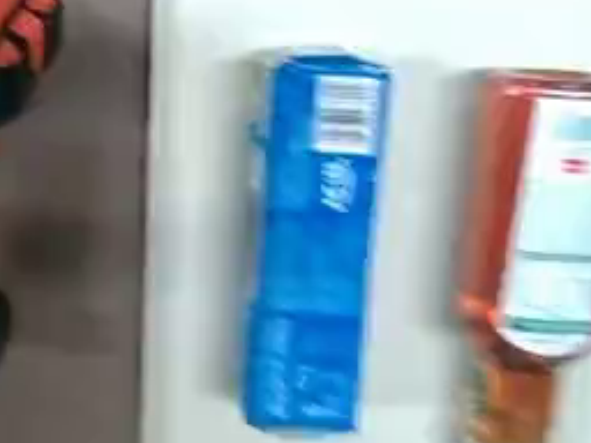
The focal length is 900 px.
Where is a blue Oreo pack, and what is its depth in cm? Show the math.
Position in the image: (322, 125)
Edges: (291, 427), (327, 55)
Size in pixels = √((327 − 291)² + (427 − 55)²) = 374 px
Physical size ≈ 17.4 cm
Depth = focal length × physical size ÷ size in pixels = 900 × 17.4 ÷ 374 = 41.9 cm
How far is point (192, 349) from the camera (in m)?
0.481
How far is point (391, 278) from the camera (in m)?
0.468
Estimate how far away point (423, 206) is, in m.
0.458
